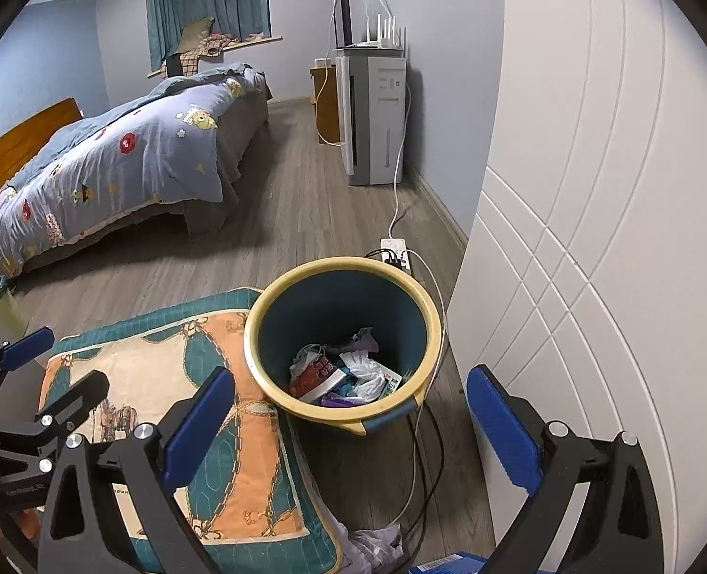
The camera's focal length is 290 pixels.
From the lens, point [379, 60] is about 82.2 cm away.
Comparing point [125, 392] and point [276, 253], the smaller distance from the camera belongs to point [125, 392].
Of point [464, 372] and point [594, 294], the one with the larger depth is point [464, 372].
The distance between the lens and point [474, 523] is 36.5 cm.
